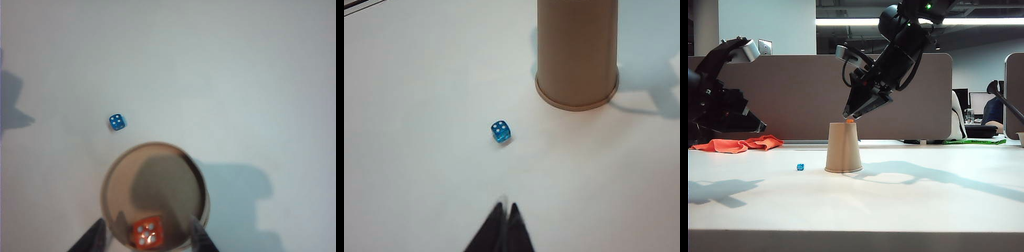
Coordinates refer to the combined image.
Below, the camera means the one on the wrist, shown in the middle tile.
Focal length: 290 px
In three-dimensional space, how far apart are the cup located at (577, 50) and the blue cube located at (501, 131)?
0.081 m
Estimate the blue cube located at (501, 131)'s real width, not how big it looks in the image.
0.013 m
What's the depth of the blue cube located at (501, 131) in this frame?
0.219 m
